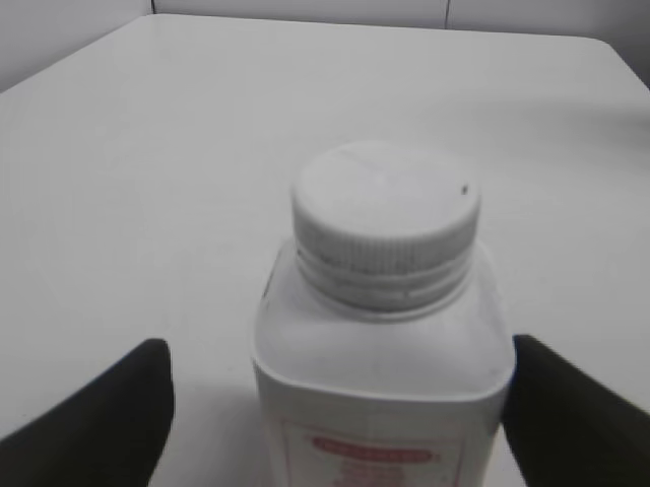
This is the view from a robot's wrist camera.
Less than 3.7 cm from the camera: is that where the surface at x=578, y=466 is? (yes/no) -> No.
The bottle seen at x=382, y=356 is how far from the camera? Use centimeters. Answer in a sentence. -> In camera coordinates, the bottle seen at x=382, y=356 has a depth of 10.0 cm.
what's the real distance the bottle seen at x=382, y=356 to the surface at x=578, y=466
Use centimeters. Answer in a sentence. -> A straight line from the bottle seen at x=382, y=356 to the surface at x=578, y=466 would be 3.8 cm long.
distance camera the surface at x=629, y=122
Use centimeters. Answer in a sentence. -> Seen from the camera, the surface at x=629, y=122 lies at a depth of 40.3 cm.
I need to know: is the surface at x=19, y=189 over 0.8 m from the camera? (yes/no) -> No.
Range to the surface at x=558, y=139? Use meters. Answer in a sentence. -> The depth of the surface at x=558, y=139 is 0.381 m.
